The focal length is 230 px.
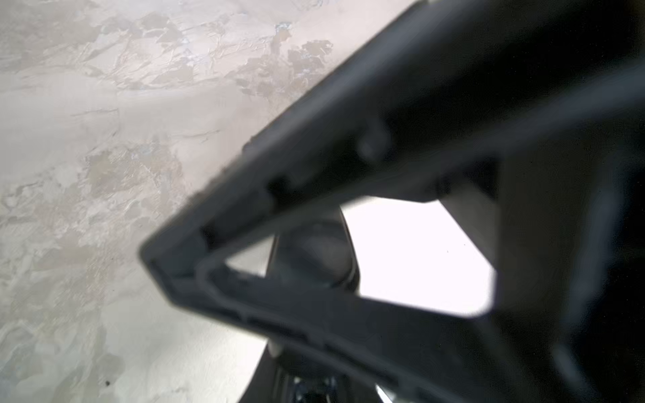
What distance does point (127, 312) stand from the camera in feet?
0.556

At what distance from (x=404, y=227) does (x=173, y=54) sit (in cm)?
29.3

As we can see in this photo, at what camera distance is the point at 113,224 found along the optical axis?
186mm

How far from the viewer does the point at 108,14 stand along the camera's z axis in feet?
0.809

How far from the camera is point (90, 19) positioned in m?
0.242

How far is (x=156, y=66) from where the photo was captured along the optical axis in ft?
0.772

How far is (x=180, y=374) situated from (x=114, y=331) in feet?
0.186

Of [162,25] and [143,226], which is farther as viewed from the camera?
[162,25]

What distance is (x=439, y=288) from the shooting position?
8.11 inches

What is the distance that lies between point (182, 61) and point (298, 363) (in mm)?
283

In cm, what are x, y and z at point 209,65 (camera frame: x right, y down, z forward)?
(-10.8, -13.0, 24.4)

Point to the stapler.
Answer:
(348, 157)

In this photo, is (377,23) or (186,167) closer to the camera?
(186,167)

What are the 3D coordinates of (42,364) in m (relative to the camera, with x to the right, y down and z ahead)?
(-0.183, 0.110, 0.155)

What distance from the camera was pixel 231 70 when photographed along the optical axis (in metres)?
0.246

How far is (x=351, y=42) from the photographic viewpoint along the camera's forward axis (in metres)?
0.282

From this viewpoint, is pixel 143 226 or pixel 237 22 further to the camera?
pixel 237 22

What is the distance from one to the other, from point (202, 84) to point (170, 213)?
13.0cm
